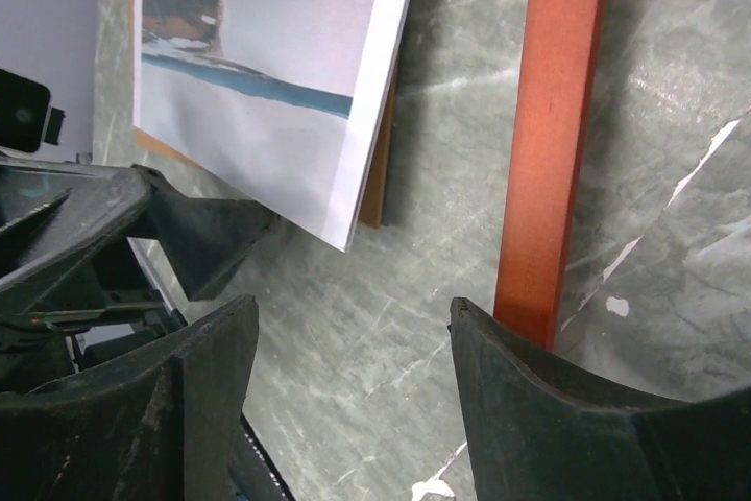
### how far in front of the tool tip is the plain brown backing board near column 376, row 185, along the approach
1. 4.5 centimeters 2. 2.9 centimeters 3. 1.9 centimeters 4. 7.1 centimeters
4.

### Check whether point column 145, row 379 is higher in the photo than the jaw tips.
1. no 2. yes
1.

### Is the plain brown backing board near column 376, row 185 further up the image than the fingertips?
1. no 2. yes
2.

